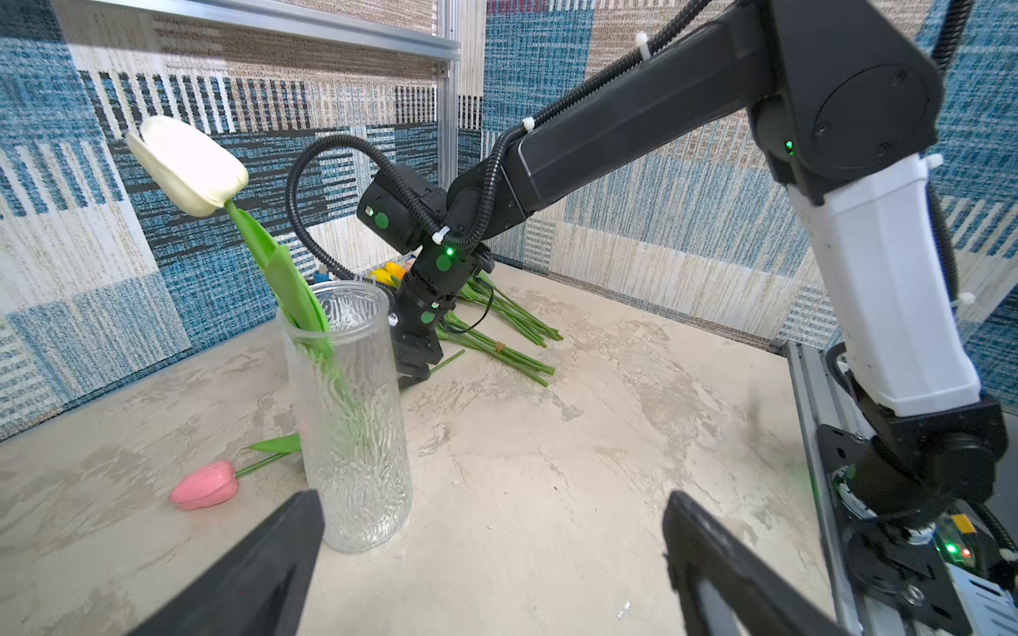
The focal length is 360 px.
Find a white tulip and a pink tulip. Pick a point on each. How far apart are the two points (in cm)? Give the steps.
White tulip: pixel (199, 175), depth ~ 16.2 cm
Pink tulip: pixel (210, 484), depth ~ 31.1 cm
Offset across the image ~ 23.0 cm
Depth offset = 31.1 - 16.2 = 14.9 cm
Distance = sqrt(offset across the image**2 + depth offset**2) = sqrt(23.0**2 + 14.9**2) = 27.4 cm
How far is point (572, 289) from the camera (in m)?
0.723
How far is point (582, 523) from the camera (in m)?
0.328
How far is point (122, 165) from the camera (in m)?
0.404
